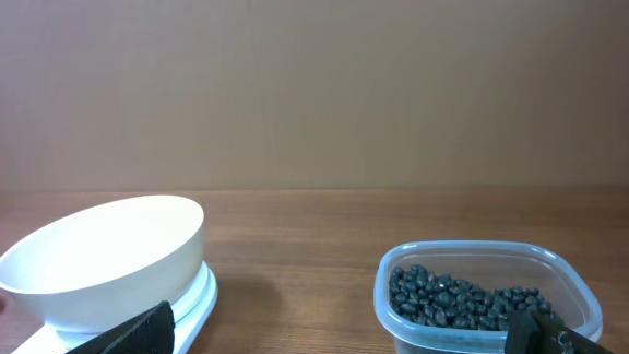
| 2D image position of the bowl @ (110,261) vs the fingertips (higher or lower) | higher |
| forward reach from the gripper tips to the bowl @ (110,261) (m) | 0.232 |
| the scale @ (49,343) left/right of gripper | left |
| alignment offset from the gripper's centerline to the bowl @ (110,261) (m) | 0.248 left / 0.144 down |
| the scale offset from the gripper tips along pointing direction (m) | 0.158 |
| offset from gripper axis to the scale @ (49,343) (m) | 0.267 left / 0.181 down |
